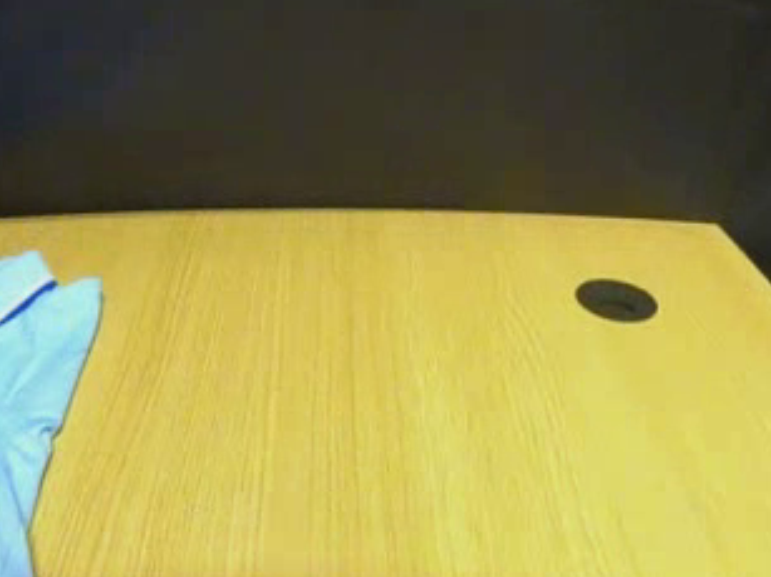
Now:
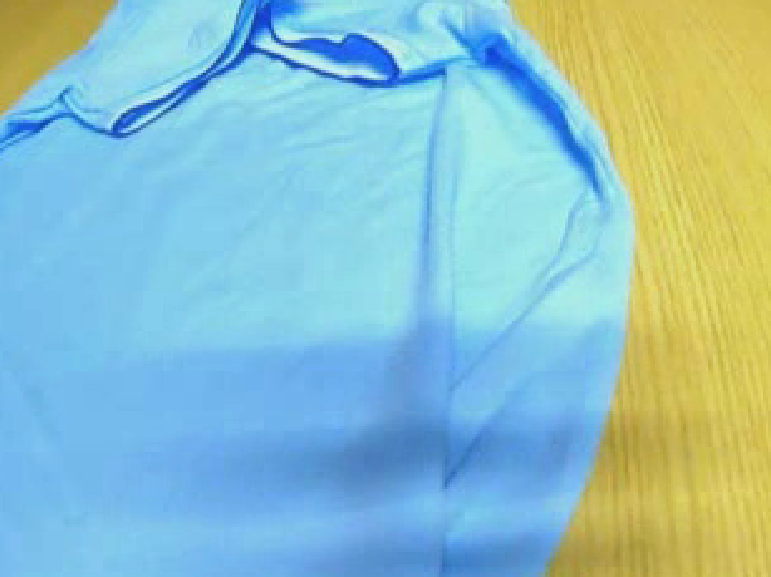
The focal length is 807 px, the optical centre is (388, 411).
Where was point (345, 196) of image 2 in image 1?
out of view
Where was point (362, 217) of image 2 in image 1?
out of view
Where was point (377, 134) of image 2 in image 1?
out of view
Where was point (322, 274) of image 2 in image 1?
out of view
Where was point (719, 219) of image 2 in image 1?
out of view
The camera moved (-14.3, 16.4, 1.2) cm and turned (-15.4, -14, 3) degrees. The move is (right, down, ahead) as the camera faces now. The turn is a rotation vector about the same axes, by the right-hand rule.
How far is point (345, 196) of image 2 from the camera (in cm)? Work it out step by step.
Match in image 1: out of view, so can't triangulate
Depth ≈ 30.2 cm
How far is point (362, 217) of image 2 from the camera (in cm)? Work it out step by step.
Match in image 1: out of view, so can't triangulate
Depth ≈ 29.3 cm
